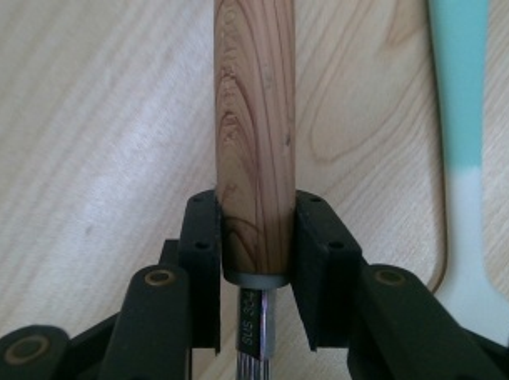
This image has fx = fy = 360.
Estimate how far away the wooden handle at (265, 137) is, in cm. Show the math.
Physical size: about 1.8 cm
Edges: (217, 137), (294, 137)
Size in the image = 294 - 217 = 77 px
Distance from the camera = focal length * physical size / size in the image = 360 * 1.8 / 77 = 8.4 cm
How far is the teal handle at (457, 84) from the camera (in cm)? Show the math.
Physical size: about 1.3 cm
Edges: (438, 84), (483, 84)
Size in the image = 483 - 438 = 45 px
Distance from the camera = focal length * physical size / size in the image = 360 * 1.3 / 45 = 10.4 cm
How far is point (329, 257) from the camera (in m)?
0.07
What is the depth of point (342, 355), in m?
0.12
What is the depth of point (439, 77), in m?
0.11
